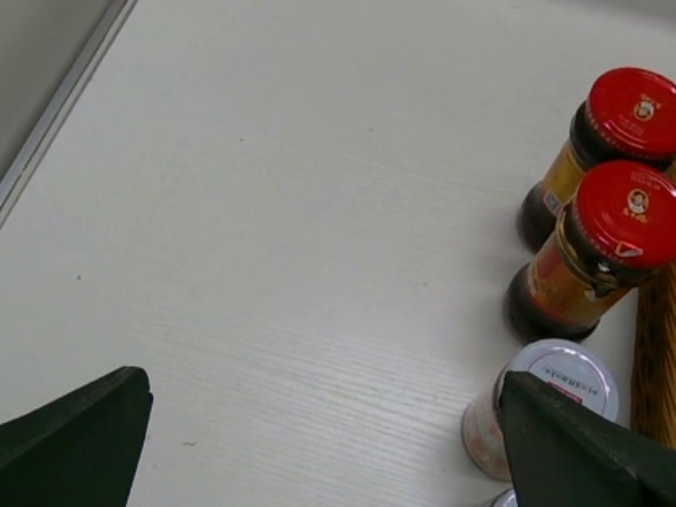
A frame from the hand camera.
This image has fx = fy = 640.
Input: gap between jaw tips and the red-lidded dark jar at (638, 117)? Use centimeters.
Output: around 31.0cm
